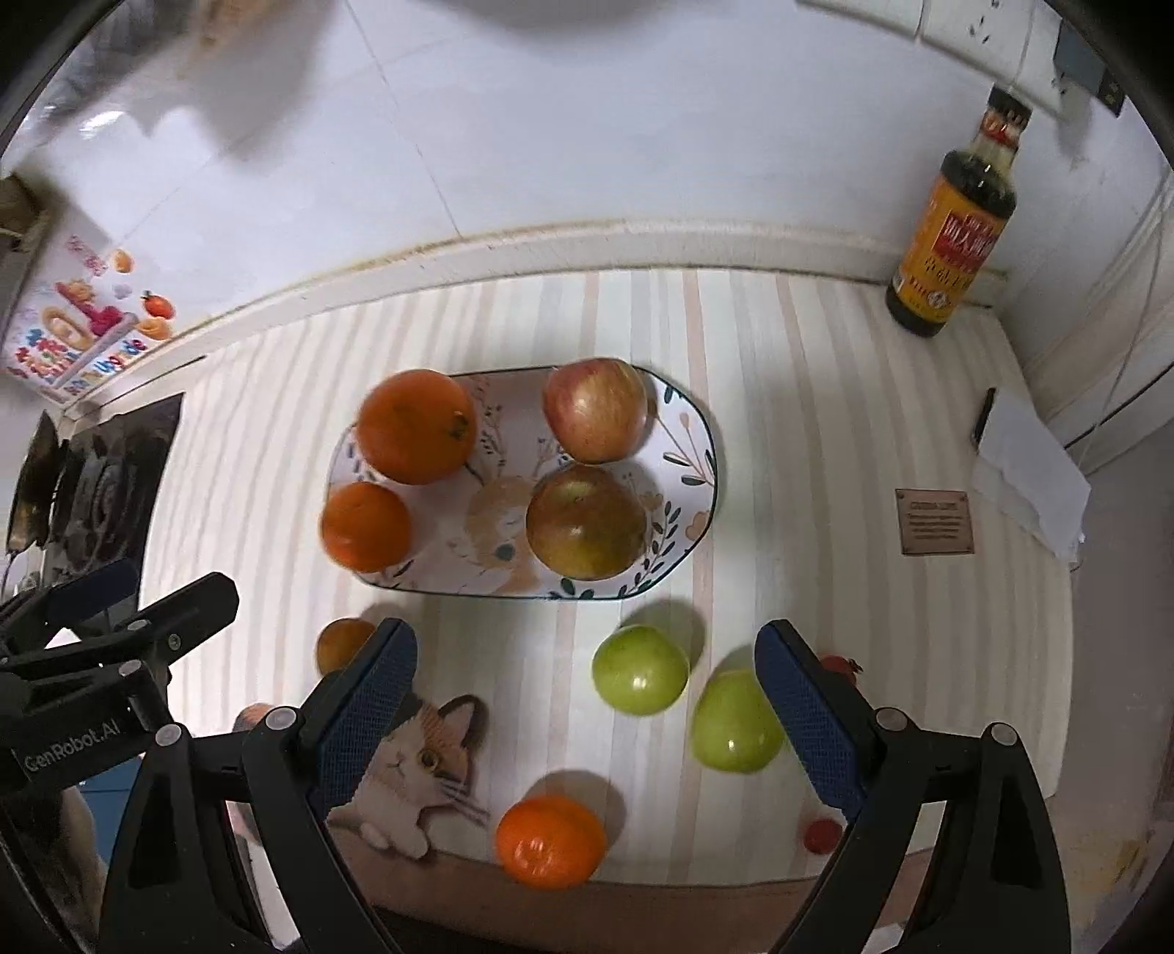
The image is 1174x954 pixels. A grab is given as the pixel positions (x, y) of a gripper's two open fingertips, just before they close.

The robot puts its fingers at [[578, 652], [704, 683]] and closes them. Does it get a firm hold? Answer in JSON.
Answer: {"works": true}

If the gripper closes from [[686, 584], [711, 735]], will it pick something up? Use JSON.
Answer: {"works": false, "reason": "slips"}

